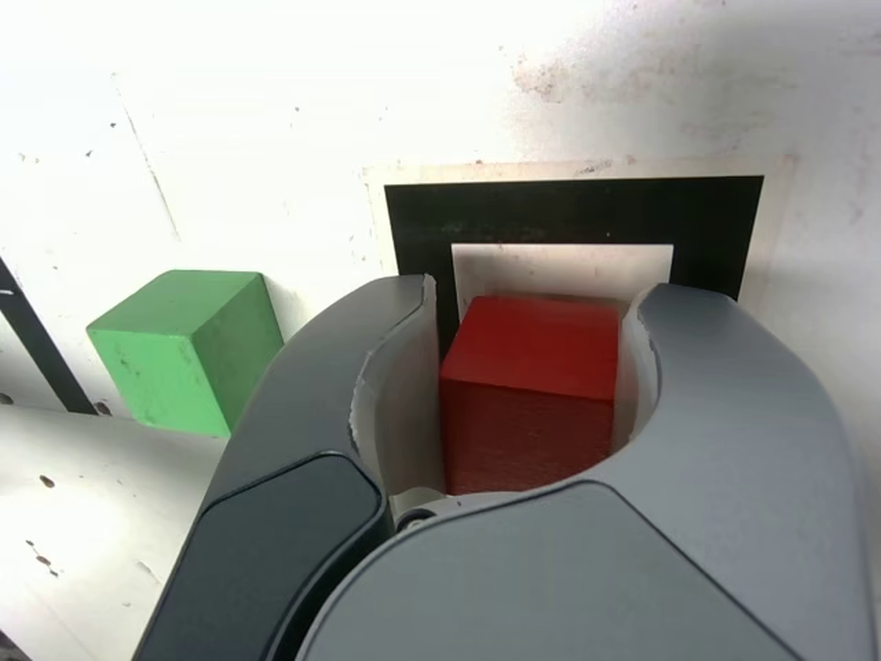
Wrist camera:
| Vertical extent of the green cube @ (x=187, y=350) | 1.6 in |
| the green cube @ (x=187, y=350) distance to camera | 6.1 in |
